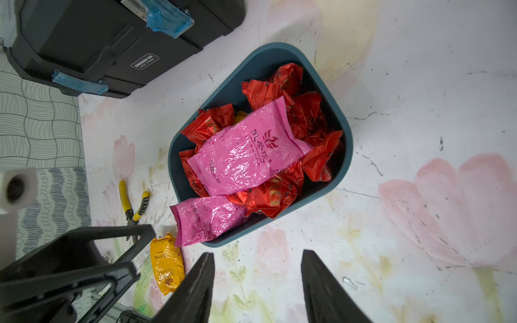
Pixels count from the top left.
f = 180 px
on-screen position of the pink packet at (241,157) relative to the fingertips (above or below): above
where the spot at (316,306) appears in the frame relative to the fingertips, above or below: below
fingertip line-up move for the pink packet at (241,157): left: 16 mm; up: 9 mm
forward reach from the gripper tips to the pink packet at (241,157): 97 mm
